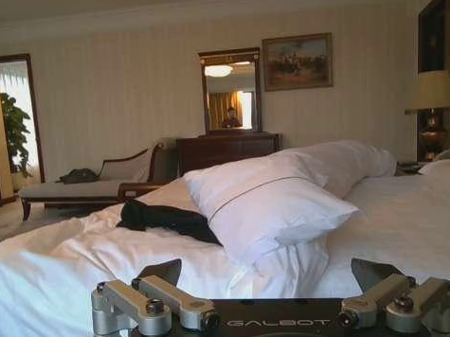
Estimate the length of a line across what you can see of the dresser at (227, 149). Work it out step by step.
Physical span ≈ 111.9 cm
Edges: (178, 157), (280, 141)
Span in pixels = √((280 − 178)² + (157 − 141)²) = 103 px
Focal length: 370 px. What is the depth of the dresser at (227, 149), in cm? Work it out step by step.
Distance = focal length × physical span ÷ span in pixels = 370 × 111.9 ÷ 103 = 402.0 cm
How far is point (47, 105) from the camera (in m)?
4.679
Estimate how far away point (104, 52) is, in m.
4.466
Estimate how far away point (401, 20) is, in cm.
389.9
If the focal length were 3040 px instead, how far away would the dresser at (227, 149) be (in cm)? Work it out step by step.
Distance = focal length × physical span ÷ span in pixels = 3040 × 111.9 ÷ 103 = 3302.7 cm
